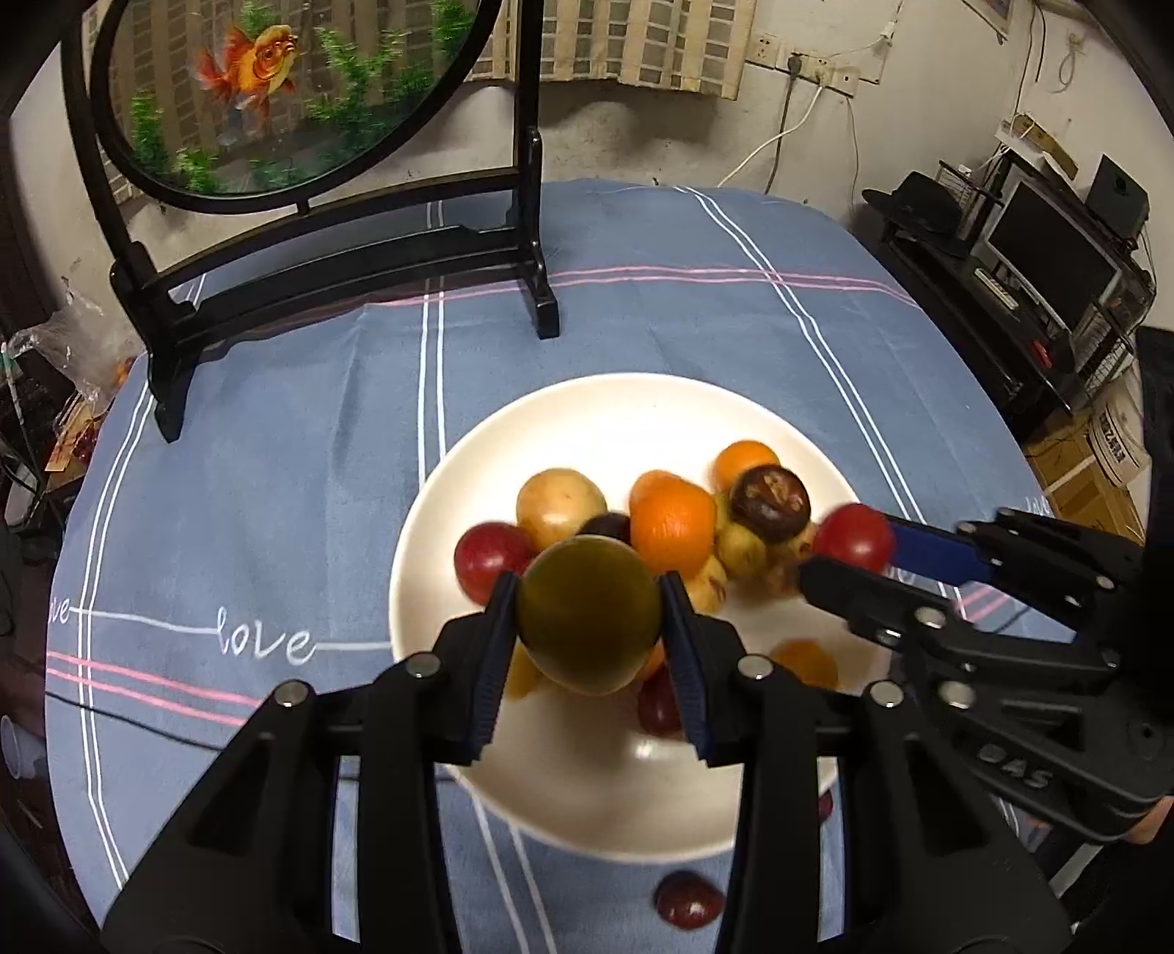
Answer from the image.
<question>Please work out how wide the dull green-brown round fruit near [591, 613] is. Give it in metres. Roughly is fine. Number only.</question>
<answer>0.03</answer>
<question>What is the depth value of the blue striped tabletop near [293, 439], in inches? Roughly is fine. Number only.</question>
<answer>10</answer>
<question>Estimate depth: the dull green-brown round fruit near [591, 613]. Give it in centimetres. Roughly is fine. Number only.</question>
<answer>10</answer>
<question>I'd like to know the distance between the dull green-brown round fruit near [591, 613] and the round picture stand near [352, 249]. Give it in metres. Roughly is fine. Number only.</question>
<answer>0.33</answer>
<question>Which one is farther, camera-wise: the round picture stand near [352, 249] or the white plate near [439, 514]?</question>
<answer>round picture stand</answer>
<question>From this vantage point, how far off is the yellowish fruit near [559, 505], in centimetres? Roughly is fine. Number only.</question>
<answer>21</answer>
